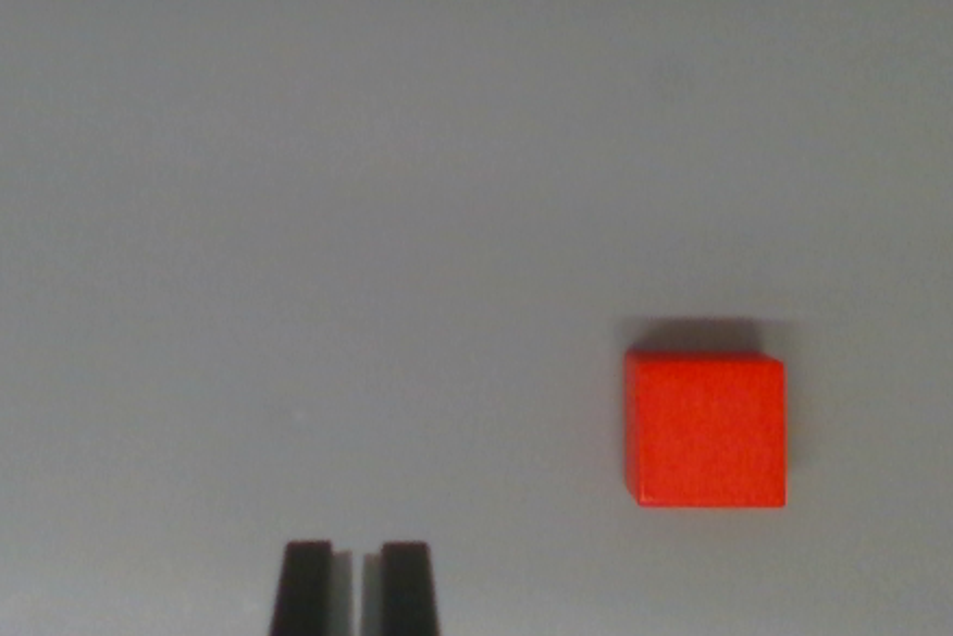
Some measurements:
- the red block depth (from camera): 40.2 centimeters
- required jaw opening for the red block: 4.6 centimeters
